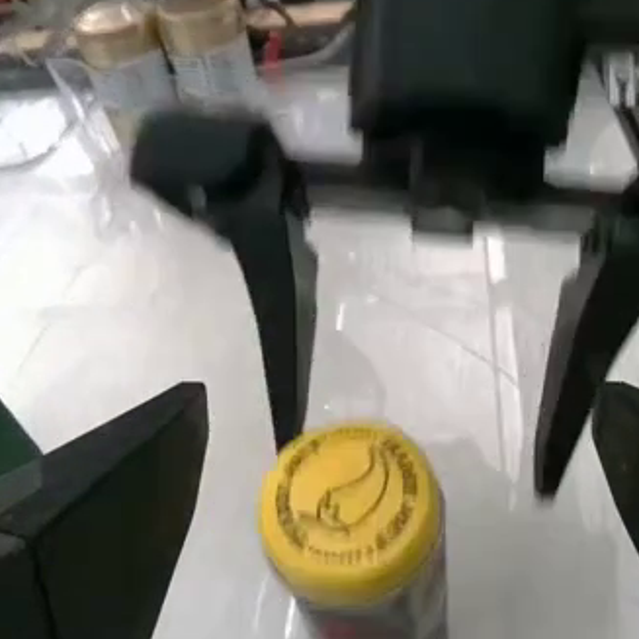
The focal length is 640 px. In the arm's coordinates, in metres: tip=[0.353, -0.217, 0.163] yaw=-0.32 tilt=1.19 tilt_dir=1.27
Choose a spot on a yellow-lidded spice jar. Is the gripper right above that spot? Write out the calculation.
Yellow-lidded spice jar: pixel (350, 512)
Where the gripper would land: (405, 576)
Error right in the image ~ -0.013 m
Error up in the image ~ 0.015 m
Image right, in the arm's axes = (cos(yaw), sin(yaw)) = (cos(-0.32), sin(-0.32)) = (0.949, -0.315)
Image up, in the arm's axes = (-sin(yaw), cos(yaw)) = (0.315, 0.949)
Move = error right * image right + error up * image up = -0.013 * (0.949, -0.315) + 0.015 * (0.315, 0.949) = (-0.008, 0.018) m
New position = tip + move = (0.353, -0.217) + (-0.008, 0.018) = (0.345, -0.199) m
Distance to move = sqrt((-0.008)**2 + 0.018**2) = 0.01970 m
Lined up (within 0.02 m)? 0.01970 < 0.02, so yes
